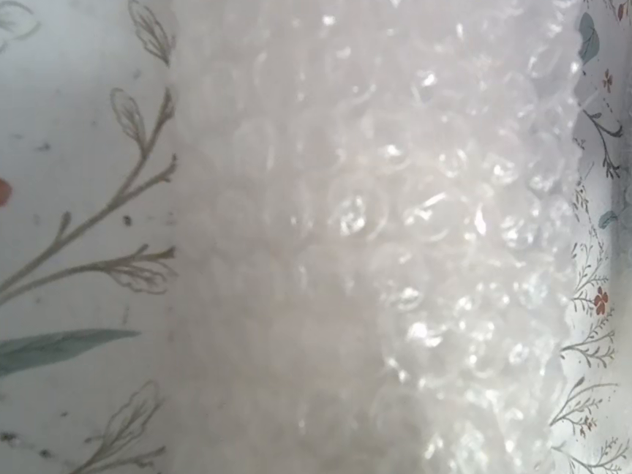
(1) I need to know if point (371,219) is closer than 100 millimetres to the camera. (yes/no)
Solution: Yes.
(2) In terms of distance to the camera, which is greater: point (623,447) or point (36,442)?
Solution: Point (623,447) is further.
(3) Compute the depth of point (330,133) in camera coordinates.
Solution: Roughly 67 millimetres.
